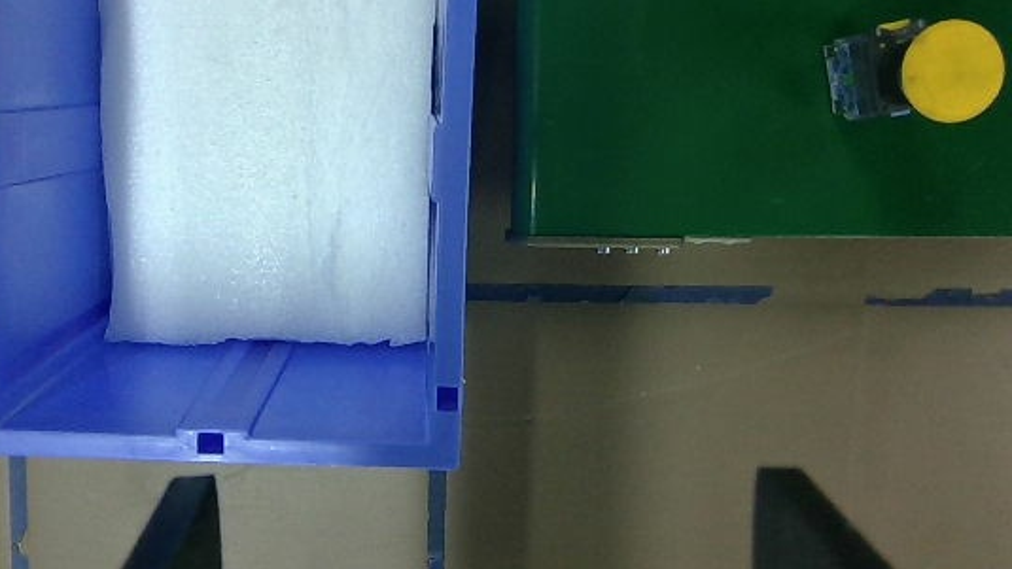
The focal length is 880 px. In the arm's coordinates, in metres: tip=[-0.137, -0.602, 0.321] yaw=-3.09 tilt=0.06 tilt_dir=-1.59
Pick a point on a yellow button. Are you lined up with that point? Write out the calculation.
Yellow button: pixel (950, 74)
Spot straight below the gripper: (446, 301)
Gap right in the image ≈ 0.191 m
Gap up in the image ≈ 0.083 m
Image right, in the arm's axes = (cos(yaw), sin(yaw)) = (cos(-3.09), sin(-3.09)) = (-0.999, -0.052)
Image up, in the arm's axes = (-sin(yaw), cos(yaw)) = (0.052, -0.999)
Move = gap right × image right + gap up × image up = 0.191 × (-0.999, -0.052) + 0.083 × (0.052, -0.999) = (-0.186, -0.093) m
Goal = tip + move = (-0.137, -0.602) + (-0.186, -0.093) = (-0.323, -0.695) m
Length of the move = √((-0.186)² + (-0.093)²) = 0.208 m
Lined up (within 0.02 m)? 0.208 ≥ 0.02, so no
